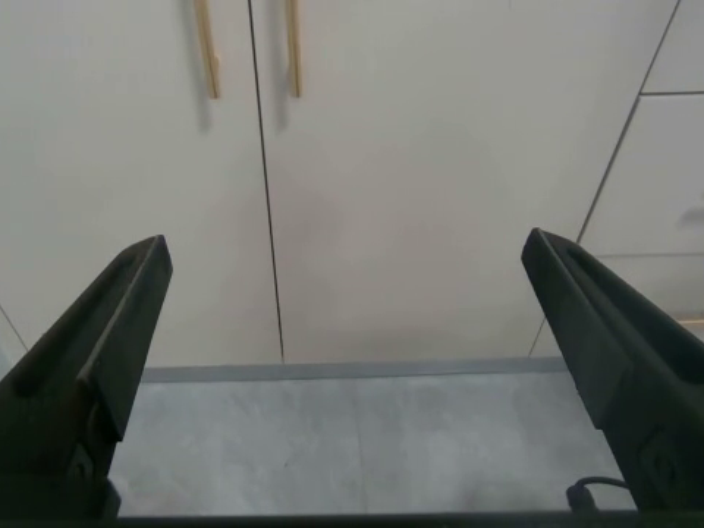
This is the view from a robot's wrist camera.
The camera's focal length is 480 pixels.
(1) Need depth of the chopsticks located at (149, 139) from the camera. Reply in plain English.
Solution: I can't find the chopsticks in this picture.
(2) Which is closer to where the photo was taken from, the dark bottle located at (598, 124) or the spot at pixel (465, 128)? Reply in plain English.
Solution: This image doesn't seem to have a dark bottle in it.
